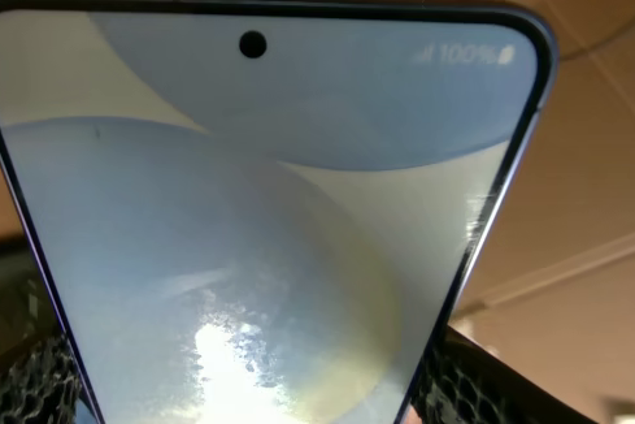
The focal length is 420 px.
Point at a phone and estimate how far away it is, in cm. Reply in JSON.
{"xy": [260, 139], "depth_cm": 6.3}
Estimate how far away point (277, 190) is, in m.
0.07
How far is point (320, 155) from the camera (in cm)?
6.5
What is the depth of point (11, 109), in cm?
6.2
